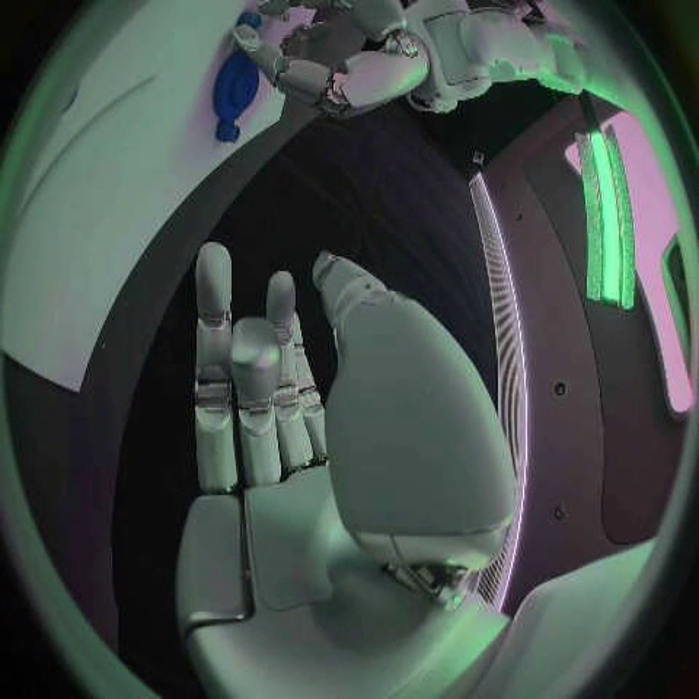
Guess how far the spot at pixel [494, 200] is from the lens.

about 1.70 m

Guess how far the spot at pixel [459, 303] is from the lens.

about 1.26 m

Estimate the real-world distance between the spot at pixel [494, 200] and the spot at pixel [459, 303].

about 1.62 m

